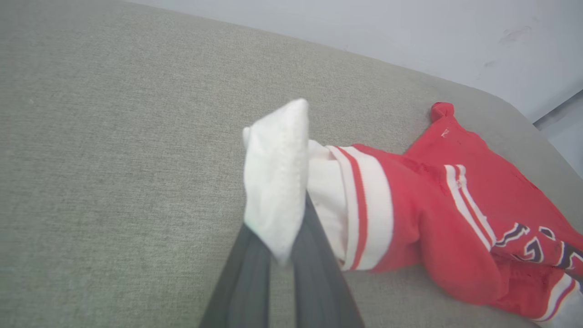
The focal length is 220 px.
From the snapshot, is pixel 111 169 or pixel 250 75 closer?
pixel 111 169

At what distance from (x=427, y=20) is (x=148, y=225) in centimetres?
72.0

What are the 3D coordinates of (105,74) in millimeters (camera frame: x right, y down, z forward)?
(-185, -82, 217)

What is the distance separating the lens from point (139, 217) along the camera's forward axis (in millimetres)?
154

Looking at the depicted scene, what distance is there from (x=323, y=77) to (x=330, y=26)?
310 millimetres

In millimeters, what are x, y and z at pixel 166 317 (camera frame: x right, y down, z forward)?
(-75, 99, 132)

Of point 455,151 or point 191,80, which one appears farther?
point 455,151

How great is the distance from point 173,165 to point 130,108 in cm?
7.5

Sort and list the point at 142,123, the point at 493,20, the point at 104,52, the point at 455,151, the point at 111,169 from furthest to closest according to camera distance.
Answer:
the point at 493,20, the point at 455,151, the point at 104,52, the point at 142,123, the point at 111,169

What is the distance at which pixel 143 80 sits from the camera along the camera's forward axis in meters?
0.224

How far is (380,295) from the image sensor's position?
0.570 ft

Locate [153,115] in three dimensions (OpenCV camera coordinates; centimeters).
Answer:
(-12.5, -3.8, 20.3)

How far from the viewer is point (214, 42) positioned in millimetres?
310

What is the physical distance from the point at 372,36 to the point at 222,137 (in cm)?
54.5

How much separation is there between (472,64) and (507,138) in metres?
0.412

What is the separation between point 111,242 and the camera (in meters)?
0.143

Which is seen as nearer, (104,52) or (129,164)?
(129,164)

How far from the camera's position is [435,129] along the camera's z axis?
0.971 feet

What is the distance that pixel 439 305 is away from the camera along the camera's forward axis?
18.3cm

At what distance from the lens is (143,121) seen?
0.196 m

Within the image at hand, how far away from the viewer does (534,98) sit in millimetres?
787

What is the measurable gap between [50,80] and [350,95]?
32.9 cm

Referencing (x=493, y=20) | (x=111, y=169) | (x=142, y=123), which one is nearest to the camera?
(x=111, y=169)
